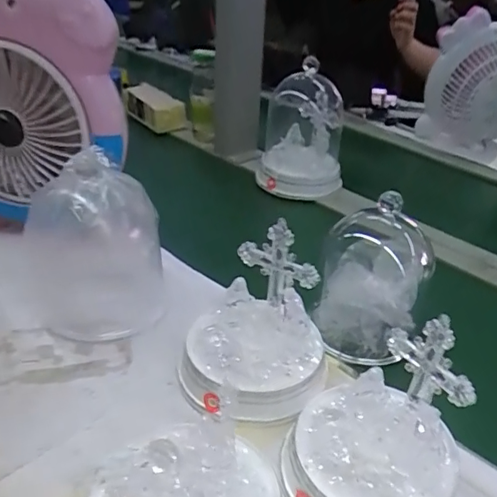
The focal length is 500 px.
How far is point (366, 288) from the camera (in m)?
0.51
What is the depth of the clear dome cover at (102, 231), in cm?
54.4
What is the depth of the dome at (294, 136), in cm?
84.9
